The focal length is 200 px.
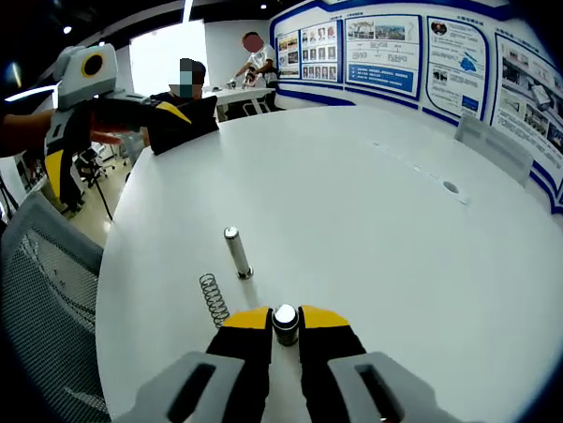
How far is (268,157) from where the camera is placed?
0.383 metres

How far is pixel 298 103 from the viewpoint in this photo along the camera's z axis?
3580 millimetres

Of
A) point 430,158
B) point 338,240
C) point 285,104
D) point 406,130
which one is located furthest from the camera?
point 285,104

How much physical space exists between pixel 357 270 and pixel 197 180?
298mm

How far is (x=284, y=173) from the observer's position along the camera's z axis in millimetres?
328

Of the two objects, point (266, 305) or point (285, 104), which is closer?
point (266, 305)

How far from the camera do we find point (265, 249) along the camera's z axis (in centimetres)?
20.4

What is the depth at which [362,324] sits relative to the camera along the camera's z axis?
5.27 inches

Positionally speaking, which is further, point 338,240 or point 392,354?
point 338,240

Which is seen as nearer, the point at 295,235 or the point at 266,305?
the point at 266,305

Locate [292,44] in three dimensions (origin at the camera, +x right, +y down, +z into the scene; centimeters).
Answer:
(19.2, -326.7, 284.3)

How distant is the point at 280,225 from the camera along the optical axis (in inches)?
9.11

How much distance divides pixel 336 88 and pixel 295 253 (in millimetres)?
3112

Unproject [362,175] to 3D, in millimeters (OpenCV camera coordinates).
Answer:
(136, -61, 313)

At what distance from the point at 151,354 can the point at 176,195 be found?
24.9 centimetres

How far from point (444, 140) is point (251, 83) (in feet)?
8.464

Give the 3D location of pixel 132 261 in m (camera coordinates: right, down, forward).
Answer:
(-0.189, 0.062, 0.192)

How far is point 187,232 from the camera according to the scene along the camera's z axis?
9.06 inches

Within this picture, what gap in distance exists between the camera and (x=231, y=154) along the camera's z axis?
1.351 feet

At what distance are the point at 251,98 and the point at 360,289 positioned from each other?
2.191 m

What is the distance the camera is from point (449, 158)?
15.82 inches

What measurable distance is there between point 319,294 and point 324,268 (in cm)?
2.8

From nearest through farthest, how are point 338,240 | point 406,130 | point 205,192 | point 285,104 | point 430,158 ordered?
point 338,240, point 205,192, point 430,158, point 406,130, point 285,104
